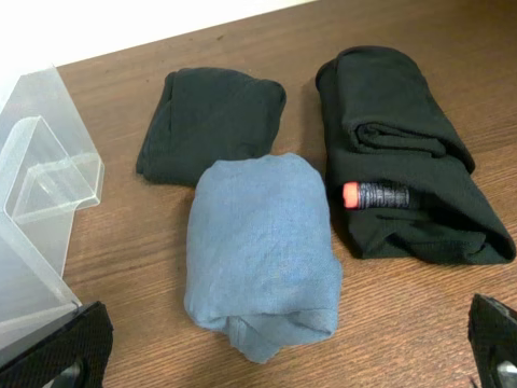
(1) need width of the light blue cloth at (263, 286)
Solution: 3.5 inches
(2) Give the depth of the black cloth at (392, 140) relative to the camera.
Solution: 10.1 inches
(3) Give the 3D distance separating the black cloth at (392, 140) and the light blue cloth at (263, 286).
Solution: 5.8 inches
